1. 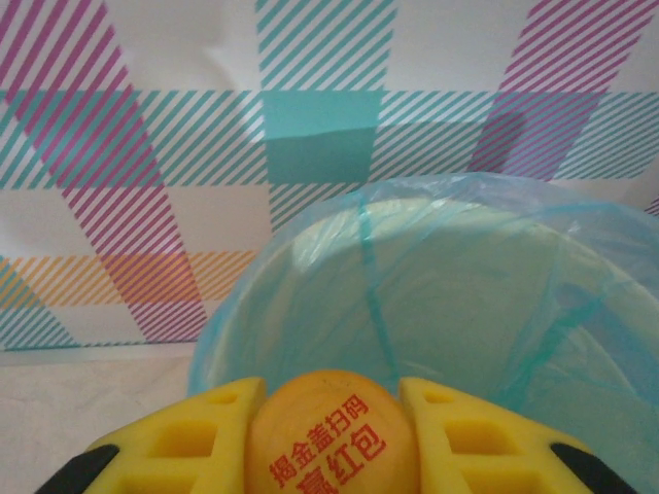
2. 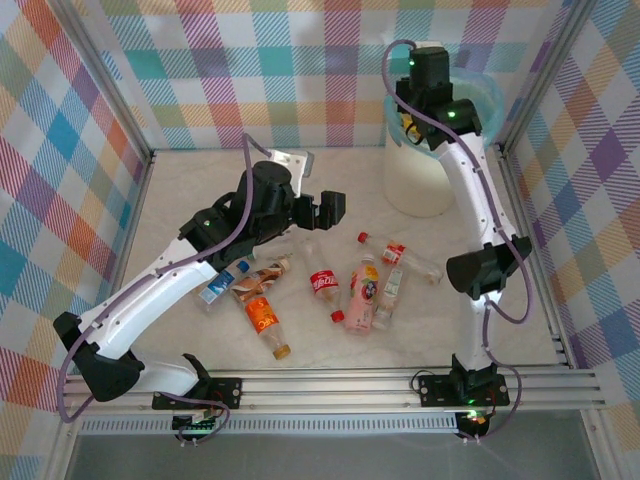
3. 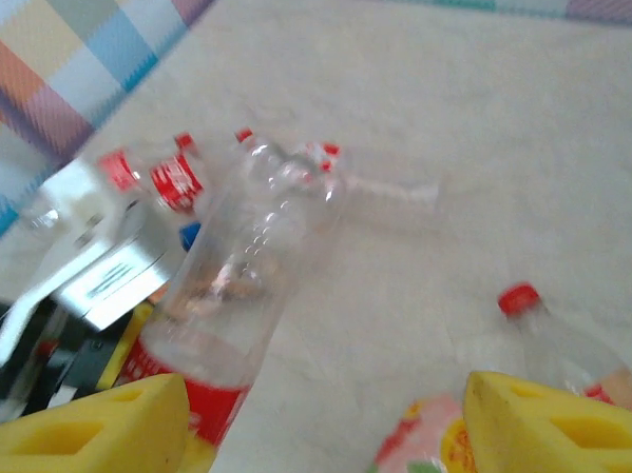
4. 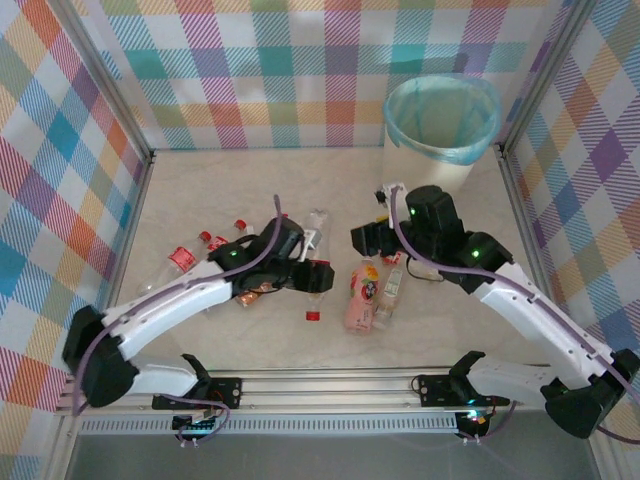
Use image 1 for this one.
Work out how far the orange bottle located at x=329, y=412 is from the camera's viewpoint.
Maybe 7.2 cm.

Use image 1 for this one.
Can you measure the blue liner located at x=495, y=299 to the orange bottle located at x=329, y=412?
Around 24.7 cm.

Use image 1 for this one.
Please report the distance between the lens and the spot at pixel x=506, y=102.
The spot at pixel x=506, y=102 sits about 30.9 cm away.

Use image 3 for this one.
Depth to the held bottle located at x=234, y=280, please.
About 20.2 cm from the camera.

